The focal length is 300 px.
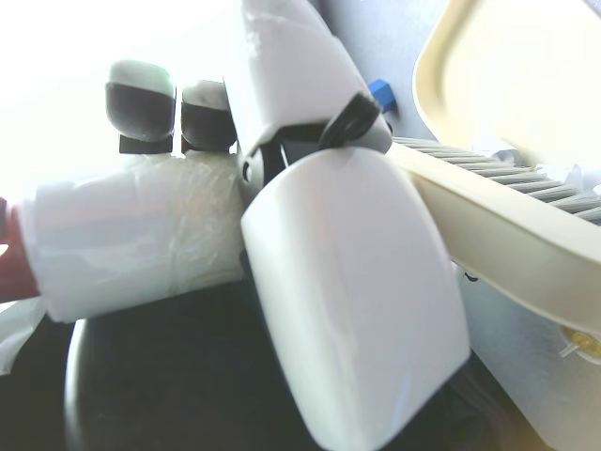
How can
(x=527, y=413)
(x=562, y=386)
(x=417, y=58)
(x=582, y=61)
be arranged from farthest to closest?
(x=527, y=413) > (x=562, y=386) > (x=417, y=58) > (x=582, y=61)

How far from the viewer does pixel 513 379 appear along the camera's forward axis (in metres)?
0.448

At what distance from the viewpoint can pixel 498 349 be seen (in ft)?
1.421

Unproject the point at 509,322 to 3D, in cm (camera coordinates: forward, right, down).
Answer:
(35.8, 25.5, 9.9)

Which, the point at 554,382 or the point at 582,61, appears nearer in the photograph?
the point at 582,61

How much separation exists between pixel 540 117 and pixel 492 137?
37 millimetres

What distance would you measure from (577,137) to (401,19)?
14.8 centimetres

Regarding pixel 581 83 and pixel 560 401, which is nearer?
pixel 581 83

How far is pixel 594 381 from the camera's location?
0.269 metres

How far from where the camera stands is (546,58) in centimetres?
14.6

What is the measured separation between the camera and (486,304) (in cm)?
38.0

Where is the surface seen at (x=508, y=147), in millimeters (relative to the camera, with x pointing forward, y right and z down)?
(191, 136, -62)

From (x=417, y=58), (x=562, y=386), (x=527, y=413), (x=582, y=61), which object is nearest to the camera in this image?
(x=582, y=61)

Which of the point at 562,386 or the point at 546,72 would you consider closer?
the point at 546,72

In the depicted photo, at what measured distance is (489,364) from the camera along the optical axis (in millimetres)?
500

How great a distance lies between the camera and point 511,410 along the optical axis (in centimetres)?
50.9

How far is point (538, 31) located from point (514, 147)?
0.070 metres

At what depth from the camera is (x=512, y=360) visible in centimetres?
41.2

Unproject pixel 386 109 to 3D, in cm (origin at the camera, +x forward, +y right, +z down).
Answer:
(30.5, 8.7, -13.6)

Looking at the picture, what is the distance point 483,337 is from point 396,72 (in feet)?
1.349

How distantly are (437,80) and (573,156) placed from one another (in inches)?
4.11

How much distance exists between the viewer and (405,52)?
0.236 meters
